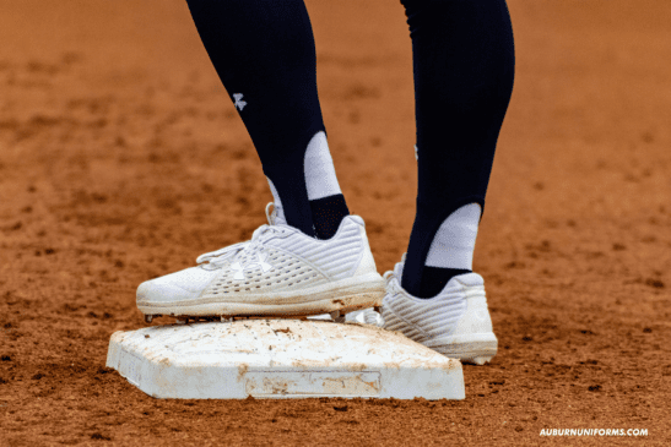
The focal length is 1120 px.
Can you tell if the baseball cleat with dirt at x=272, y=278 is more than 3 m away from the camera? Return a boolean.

False

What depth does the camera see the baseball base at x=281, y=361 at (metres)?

1.22

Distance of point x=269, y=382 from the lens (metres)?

1.21

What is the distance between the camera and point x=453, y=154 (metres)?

1.35

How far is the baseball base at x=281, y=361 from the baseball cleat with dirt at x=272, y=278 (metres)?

0.15

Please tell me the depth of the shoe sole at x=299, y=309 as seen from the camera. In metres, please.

1.35

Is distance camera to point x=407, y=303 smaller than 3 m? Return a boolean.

True

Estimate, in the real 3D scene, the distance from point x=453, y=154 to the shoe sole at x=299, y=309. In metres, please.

0.26

